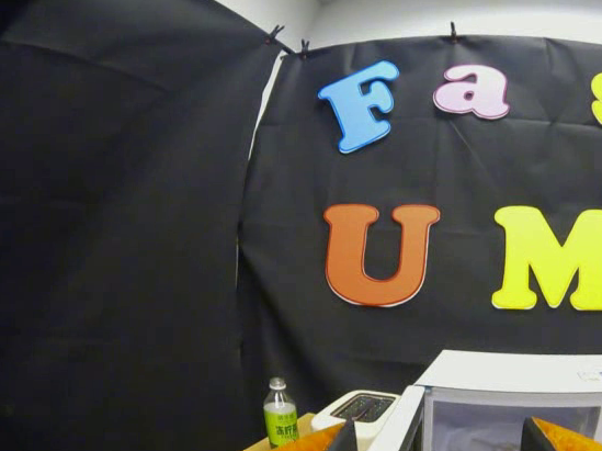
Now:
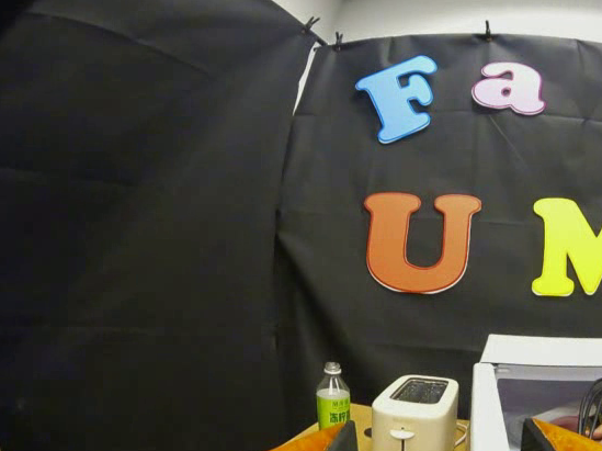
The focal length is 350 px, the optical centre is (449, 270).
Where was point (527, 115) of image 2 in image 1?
[490, 120]
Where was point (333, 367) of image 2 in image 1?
[278, 382]
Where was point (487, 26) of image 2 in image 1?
[452, 28]
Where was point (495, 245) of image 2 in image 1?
[454, 256]
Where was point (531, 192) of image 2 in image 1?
[493, 200]
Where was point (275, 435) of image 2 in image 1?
[242, 443]
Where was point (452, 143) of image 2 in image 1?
[412, 151]
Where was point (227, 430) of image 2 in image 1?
[197, 438]
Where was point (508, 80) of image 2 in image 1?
[471, 83]
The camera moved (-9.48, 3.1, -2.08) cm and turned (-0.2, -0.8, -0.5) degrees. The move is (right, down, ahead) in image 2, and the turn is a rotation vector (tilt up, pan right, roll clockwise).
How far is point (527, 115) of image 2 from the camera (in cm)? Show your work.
Match in image 1: (490, 120)
Lens distortion: too large to triangulate
Depth ≈ 91.6 cm
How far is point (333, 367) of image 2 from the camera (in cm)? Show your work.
Match in image 1: (278, 382)
Lens distortion: too large to triangulate
Depth ≈ 55.4 cm
